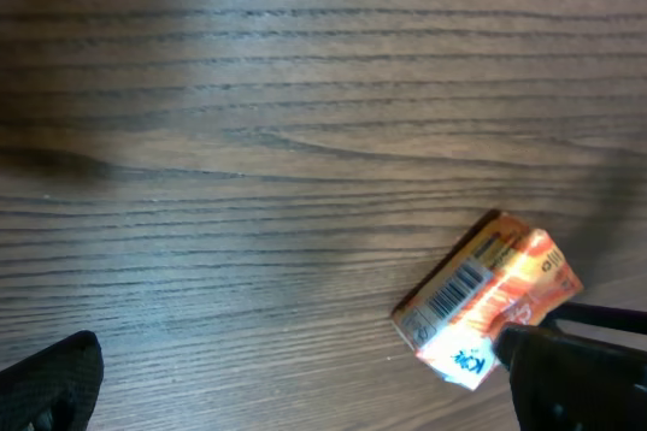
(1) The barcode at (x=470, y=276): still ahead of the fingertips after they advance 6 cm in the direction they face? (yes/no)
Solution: yes
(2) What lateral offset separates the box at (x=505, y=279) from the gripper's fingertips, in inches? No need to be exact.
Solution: 3 to the right
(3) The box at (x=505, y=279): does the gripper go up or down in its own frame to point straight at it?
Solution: down
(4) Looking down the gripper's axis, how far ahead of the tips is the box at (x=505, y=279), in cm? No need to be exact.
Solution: 7
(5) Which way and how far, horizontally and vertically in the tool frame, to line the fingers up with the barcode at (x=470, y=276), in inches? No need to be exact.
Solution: 3 to the right, then 1 down
